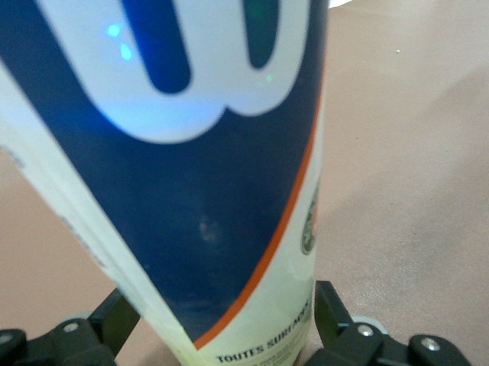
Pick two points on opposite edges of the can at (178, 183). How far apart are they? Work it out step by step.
Real size ~ 6.0 cm
Opposite edges: (31, 183), (318, 183)
Apparent size = 318 - 31 = 287 px
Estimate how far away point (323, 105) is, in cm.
35.2
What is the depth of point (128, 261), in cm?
6.2
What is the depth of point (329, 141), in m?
0.300
